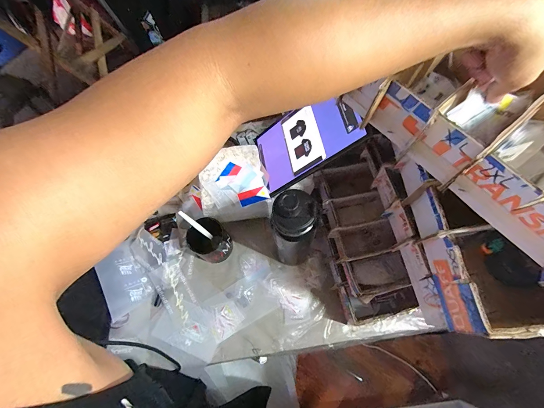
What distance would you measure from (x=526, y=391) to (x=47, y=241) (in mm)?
1415

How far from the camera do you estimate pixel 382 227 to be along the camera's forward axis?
0.557m

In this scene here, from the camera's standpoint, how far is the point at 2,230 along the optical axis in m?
0.129

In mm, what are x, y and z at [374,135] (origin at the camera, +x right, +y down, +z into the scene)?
(184, -122, 488)

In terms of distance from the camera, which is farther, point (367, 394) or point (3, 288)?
point (367, 394)

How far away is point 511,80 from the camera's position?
249 mm

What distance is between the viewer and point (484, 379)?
1041mm

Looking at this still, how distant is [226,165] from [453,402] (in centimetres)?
117.4

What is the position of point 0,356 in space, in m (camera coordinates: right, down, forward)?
(-0.134, 0.075, 0.135)

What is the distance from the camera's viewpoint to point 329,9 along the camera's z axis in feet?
0.577

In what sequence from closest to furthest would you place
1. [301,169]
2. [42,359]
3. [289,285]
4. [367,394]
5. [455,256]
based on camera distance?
[42,359]
[455,256]
[301,169]
[289,285]
[367,394]

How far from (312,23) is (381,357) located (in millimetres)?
1470

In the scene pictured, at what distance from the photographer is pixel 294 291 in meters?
0.624

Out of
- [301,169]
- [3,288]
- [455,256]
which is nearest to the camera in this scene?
[3,288]

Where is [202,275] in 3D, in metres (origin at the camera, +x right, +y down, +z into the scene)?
(-0.165, 0.171, 0.651)

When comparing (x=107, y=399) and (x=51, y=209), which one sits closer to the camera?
(x=51, y=209)

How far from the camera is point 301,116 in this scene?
57.3cm

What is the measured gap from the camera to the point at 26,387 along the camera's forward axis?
0.147m

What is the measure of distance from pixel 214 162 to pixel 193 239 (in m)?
0.184

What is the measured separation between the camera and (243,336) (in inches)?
23.31

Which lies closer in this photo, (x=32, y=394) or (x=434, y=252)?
(x=32, y=394)

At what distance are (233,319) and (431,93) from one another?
1.847 feet

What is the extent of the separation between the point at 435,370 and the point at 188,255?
3.947 feet
